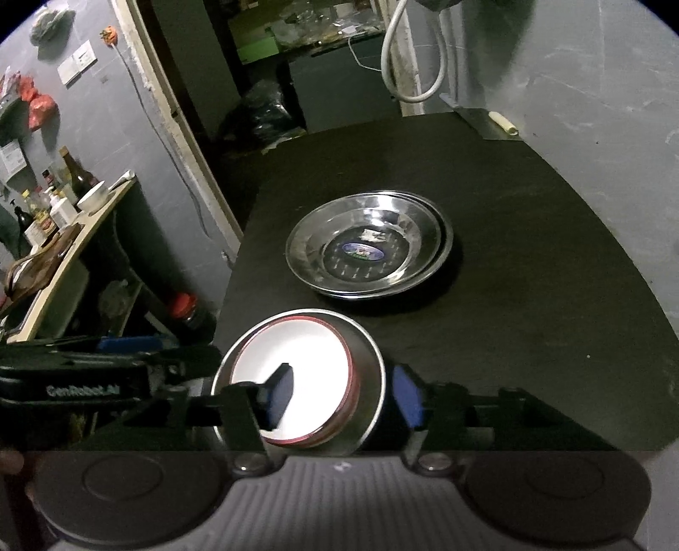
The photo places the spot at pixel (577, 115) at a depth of 0.28m.
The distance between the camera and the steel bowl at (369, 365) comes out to 0.20m.
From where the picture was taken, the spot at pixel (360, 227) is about 0.36m away.
